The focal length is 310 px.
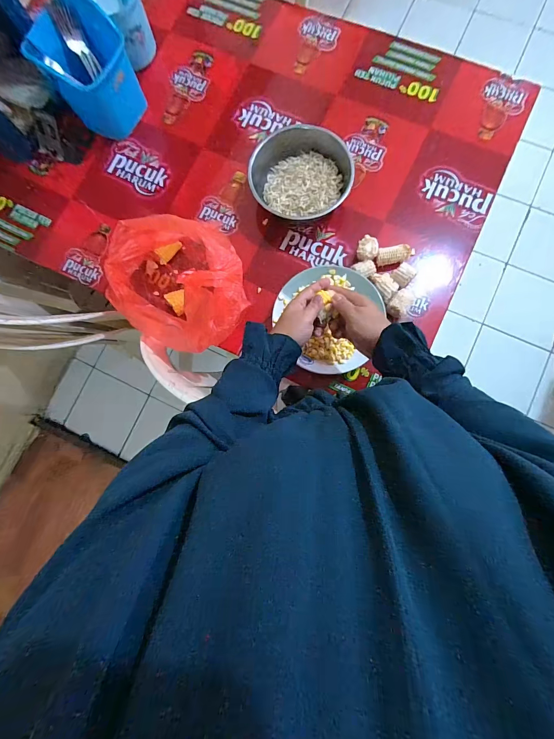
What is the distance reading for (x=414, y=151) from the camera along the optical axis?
65.4 centimetres

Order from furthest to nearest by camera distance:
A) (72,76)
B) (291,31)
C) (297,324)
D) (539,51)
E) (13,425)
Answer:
1. (539,51)
2. (13,425)
3. (291,31)
4. (72,76)
5. (297,324)

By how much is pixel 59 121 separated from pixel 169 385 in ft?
2.054

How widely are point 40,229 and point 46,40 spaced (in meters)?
0.335

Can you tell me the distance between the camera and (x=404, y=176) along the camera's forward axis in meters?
0.648

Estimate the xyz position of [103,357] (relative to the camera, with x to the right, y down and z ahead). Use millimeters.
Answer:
(-781, -55, 1396)

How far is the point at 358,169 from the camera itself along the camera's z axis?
654 millimetres

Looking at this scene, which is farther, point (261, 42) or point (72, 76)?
point (261, 42)

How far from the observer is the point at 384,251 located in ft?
1.997

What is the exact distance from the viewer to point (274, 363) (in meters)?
0.433

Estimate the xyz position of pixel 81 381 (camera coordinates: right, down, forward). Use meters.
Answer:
(-0.874, 0.052, 1.388)

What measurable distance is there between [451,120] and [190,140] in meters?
0.565

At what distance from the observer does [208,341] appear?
0.507 m

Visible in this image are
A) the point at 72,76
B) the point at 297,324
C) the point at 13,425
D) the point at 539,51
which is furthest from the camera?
the point at 539,51

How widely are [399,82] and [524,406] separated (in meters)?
1.225

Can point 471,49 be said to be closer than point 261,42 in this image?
No

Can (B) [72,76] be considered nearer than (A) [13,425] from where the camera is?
Yes

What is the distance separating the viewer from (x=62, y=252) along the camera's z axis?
680 mm

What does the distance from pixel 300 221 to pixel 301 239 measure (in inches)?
1.53

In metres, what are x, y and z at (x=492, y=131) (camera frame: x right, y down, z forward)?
(0.447, -0.493, 0.645)

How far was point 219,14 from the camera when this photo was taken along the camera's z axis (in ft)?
2.352

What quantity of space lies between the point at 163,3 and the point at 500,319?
1493mm

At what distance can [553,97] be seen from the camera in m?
1.436
